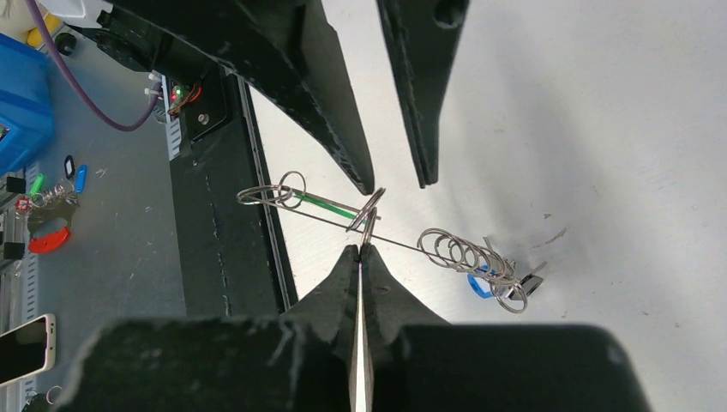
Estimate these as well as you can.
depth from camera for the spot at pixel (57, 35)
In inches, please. 26.5 in
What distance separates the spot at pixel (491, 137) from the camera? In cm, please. 30.3 cm
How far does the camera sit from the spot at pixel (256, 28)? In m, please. 0.082 m
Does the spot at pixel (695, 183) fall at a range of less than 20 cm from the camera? nope
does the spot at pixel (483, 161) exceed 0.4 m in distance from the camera nope
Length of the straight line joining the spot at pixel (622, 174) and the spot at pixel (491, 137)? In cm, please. 9.6 cm
